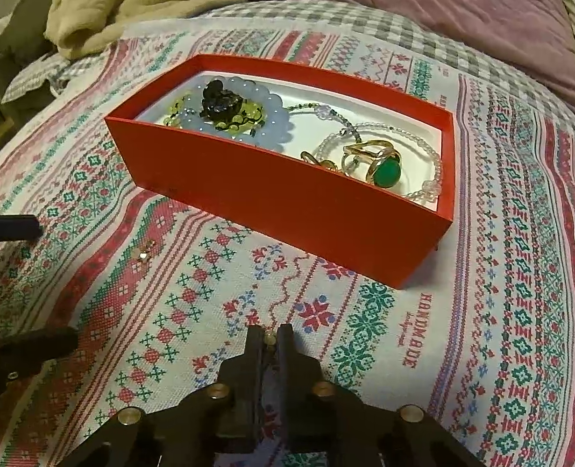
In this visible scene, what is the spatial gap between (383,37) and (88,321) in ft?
1.38

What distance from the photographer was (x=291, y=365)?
0.270 feet

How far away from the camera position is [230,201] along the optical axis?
14.8 cm

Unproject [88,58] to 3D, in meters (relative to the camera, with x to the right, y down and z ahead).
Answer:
(-0.442, -0.421, 0.449)

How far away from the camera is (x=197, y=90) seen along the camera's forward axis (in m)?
0.18

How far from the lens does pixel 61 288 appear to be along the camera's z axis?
0.13 m

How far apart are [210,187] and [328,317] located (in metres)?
0.09

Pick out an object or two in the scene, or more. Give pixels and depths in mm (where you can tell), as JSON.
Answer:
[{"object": "red box", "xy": [280, 206], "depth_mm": 134}, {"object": "blue bead bracelet", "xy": [266, 120]}, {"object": "green-stone ring", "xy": [387, 174]}, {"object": "clear bead strand", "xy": [429, 155]}, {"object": "bed cloth", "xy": [489, 319], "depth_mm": 125}]

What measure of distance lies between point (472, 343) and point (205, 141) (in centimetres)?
16.3

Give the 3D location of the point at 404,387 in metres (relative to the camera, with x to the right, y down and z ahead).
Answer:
(0.054, 0.068, 0.108)

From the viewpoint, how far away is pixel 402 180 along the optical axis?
0.449 feet

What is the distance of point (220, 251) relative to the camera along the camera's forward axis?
14.9 centimetres

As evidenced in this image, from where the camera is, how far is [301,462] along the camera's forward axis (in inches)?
3.60

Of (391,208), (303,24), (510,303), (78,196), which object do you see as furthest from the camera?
(303,24)

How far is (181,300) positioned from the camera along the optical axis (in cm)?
13.2

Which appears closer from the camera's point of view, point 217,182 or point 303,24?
point 217,182

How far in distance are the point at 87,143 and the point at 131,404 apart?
0.23 meters

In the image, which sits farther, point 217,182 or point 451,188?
point 217,182
